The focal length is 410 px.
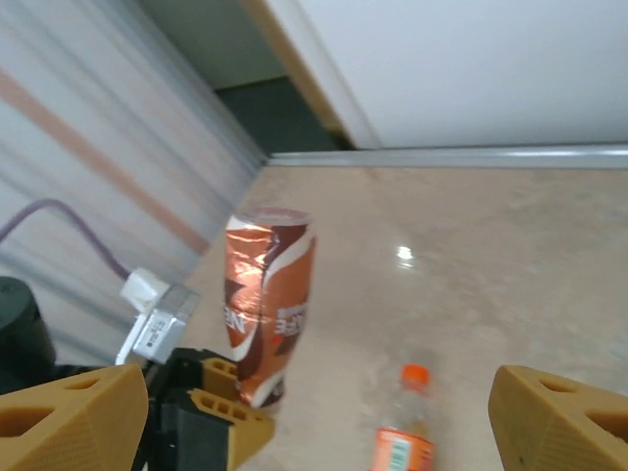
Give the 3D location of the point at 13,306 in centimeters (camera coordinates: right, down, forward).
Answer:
(-17.9, 4.3, 24.3)

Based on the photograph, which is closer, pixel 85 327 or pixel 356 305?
pixel 356 305

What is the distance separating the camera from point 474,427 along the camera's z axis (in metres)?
0.417

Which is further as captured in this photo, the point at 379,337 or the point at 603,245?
the point at 379,337

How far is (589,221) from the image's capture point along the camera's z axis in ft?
1.571

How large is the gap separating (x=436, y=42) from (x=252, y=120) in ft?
8.768

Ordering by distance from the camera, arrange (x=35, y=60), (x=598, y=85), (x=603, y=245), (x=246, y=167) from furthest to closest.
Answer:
(x=246, y=167) > (x=35, y=60) > (x=598, y=85) > (x=603, y=245)

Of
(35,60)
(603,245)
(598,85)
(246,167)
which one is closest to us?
(603,245)

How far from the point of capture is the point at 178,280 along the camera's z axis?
0.910 m

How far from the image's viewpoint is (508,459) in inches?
3.41

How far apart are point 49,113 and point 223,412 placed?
0.661 m

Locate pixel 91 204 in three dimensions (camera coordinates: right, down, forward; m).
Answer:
(-0.417, -0.058, 0.765)

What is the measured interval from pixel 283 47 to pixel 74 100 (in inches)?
15.10

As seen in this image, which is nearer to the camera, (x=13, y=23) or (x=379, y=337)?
(x=379, y=337)

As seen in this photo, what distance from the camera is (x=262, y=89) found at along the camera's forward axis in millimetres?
3384

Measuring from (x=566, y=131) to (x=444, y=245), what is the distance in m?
0.262

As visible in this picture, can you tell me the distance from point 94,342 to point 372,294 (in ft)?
1.873

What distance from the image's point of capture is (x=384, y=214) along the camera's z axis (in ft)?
2.182

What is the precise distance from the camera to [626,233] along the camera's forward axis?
1.471 ft

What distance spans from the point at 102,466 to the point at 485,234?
0.538 m

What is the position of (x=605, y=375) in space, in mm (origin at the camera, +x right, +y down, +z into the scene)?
(276, 133, 384)

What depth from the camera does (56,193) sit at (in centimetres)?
72.2

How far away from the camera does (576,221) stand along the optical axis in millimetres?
488
